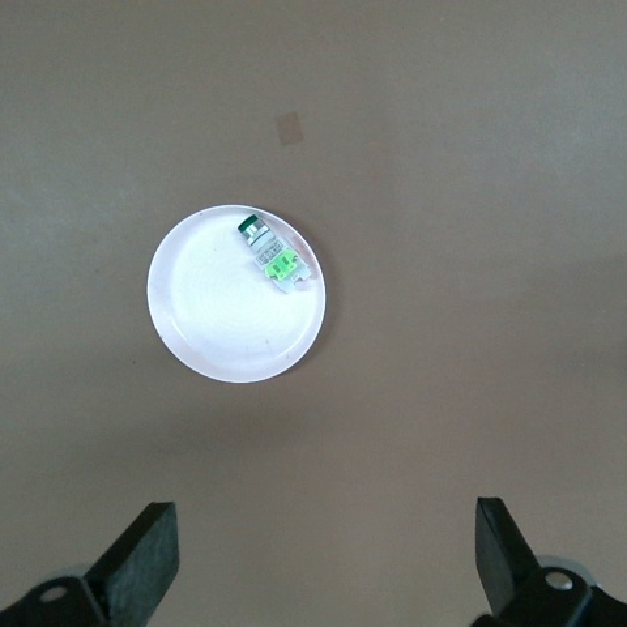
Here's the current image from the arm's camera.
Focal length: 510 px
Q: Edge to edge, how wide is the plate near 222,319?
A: 0.185m
